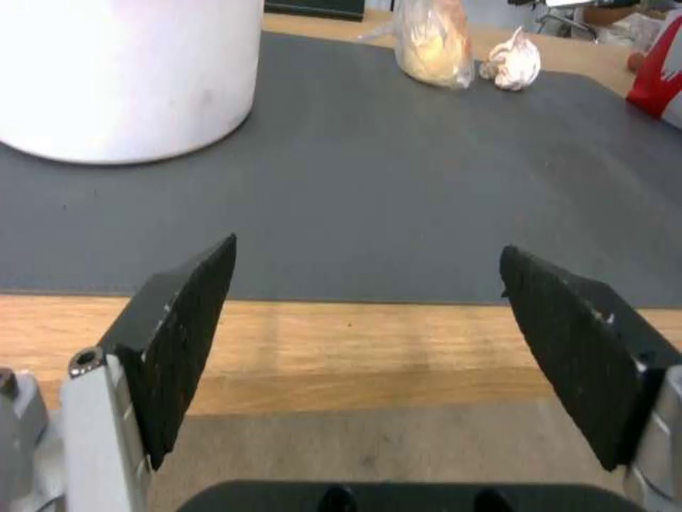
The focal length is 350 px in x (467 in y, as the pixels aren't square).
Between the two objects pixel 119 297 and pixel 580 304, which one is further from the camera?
pixel 119 297

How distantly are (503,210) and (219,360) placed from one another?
203mm

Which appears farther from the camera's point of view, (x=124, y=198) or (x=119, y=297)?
(x=124, y=198)

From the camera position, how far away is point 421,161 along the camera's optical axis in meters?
0.278

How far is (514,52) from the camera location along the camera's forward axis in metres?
0.426

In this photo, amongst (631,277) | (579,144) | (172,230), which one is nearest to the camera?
(172,230)

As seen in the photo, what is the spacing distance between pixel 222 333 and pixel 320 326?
0.044 m

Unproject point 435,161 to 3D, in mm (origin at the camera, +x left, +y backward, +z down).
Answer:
(-78, -281, -60)

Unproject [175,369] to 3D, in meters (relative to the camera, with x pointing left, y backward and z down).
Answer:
(0.042, -0.089, 0.021)

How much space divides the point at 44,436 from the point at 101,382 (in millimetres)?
19

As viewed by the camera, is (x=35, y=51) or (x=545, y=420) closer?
(x=35, y=51)

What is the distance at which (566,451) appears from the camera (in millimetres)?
1025

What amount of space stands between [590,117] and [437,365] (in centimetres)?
39.6

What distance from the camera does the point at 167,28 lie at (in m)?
0.184

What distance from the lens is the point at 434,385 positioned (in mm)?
161

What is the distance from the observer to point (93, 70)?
0.178 meters

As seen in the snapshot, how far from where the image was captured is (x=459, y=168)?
10.99 inches

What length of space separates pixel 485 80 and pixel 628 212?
235 mm

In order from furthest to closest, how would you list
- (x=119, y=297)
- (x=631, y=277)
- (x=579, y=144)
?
(x=579, y=144) > (x=631, y=277) > (x=119, y=297)

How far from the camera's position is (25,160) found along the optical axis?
20.8 cm

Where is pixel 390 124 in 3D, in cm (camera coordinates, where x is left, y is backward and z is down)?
(-4.6, -31.6, -9.2)

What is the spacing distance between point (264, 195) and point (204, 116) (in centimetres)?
5.9

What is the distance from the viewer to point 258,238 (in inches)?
7.59
